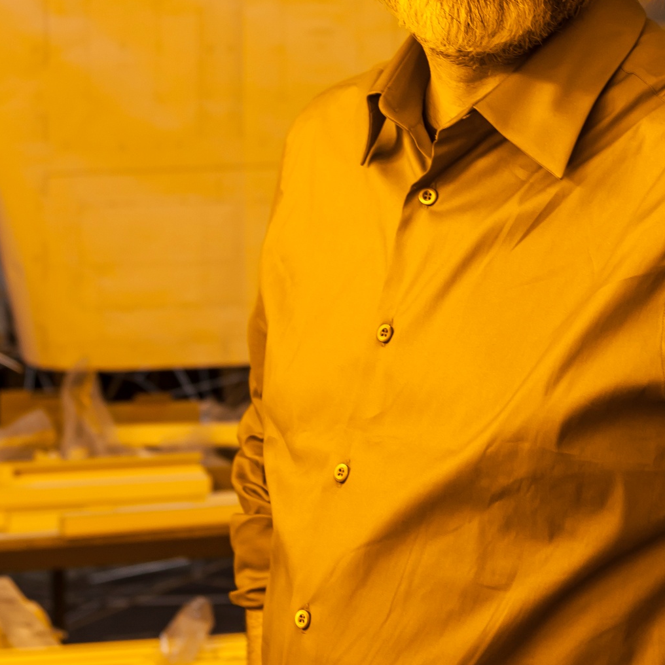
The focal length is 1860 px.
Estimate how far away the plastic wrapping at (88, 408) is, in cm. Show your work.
Endpoints: (90, 369), (90, 456)
Real span ~ 13.1 cm
Span in pixels = 456 - 369 = 87 px
Depth = focal length * real span / span in pixels = 1860 * 13.1 / 87 = 280.1 cm
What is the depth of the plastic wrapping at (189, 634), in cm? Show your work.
Endpoints: (209, 599), (164, 657)
Real span ~ 8.1 cm
Span in pixels = sqrt((209 - 164)**2 + (657 - 599)**2) = 73 px
Depth = focal length * real span / span in pixels = 1860 * 8.1 / 73 = 206.4 cm
